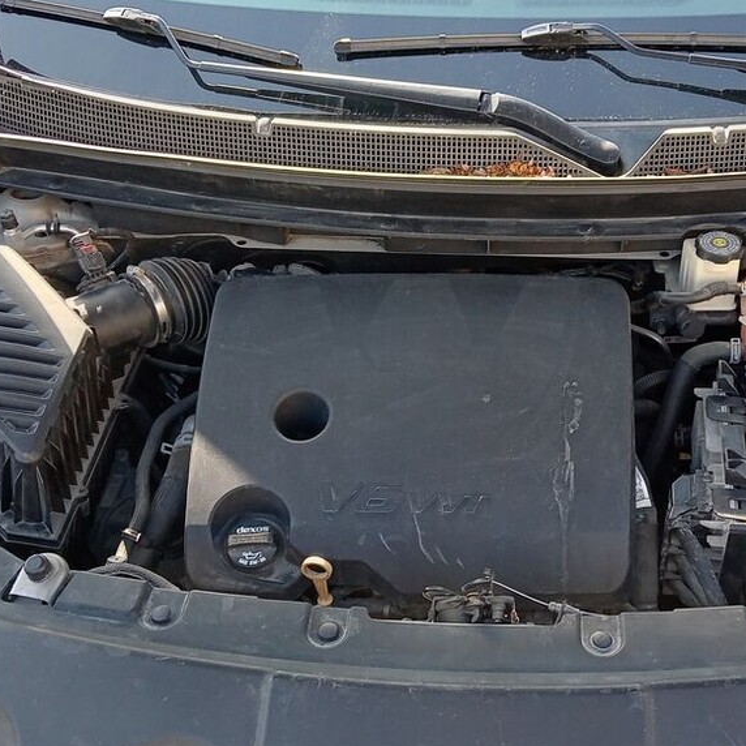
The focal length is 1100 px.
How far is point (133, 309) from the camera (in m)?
1.126
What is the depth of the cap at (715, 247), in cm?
125.0
